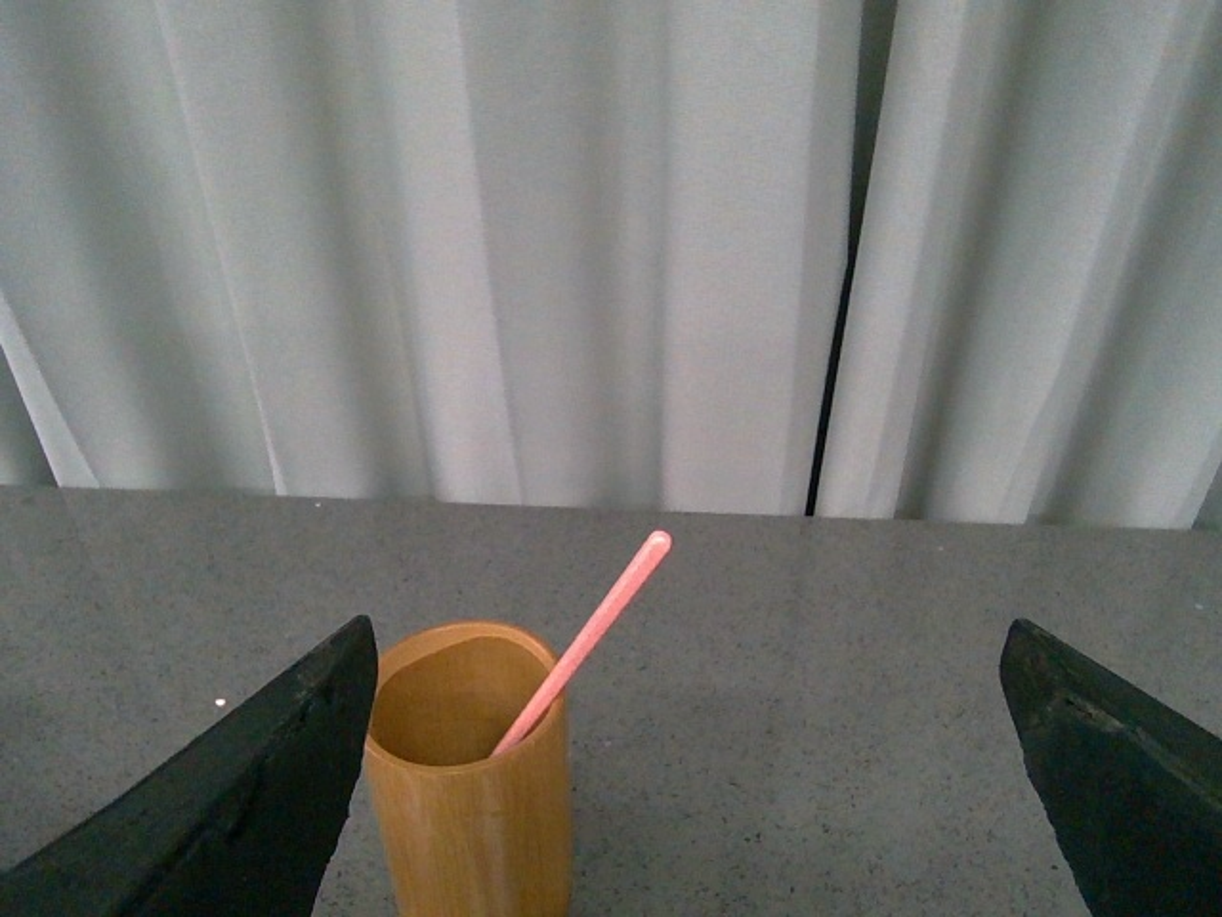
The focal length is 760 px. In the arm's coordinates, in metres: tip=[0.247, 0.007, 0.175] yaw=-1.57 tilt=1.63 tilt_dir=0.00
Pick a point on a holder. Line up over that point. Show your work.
Holder: at (468, 774)
Where the gripper would land: below the image
Error right in the image ~ -0.060 m
Error up in the image ~ 0.105 m
Image right, in the arm's axes = (cos(yaw), sin(yaw)) = (cos(-1.57), sin(-1.57)) = (0.001, -1.000)
Image up, in the arm's axes = (-sin(yaw), cos(yaw)) = (1.000, 0.001)
Move = error right * image right + error up * image up = -0.060 * (0.001, -1.000) + 0.105 * (1.000, 0.001) = (0.105, 0.060) m
Goal = tip + move = (0.247, 0.007) + (0.105, 0.060) = (0.352, 0.067) m
Length of the move = sqrt(0.105**2 + 0.060**2) = 0.121 m
Lined up already (within 0.02 m)? 0.121 >= 0.02, so no
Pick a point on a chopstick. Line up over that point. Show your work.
Chopstick: at (589, 640)
Where the gripper would land: below the image
Error right in the image ~ -0.018 m
Error up in the image ~ 0.136 m
Image right, in the arm's axes = (cos(yaw), sin(yaw)) = (cos(-1.57), sin(-1.57)) = (0.001, -1.000)
Image up, in the arm's axes = (-sin(yaw), cos(yaw)) = (1.000, 0.001)
Move = error right * image right + error up * image up = -0.018 * (0.001, -1.000) + 0.136 * (1.000, 0.001) = (0.136, 0.018) m
Goal = tip + move = (0.247, 0.007) + (0.136, 0.018) = (0.383, 0.025) m
Length of the move = sqrt(0.136**2 + 0.018**2) = 0.137 m
Lined up already (within 0.02 m)? 0.137 >= 0.02, so no
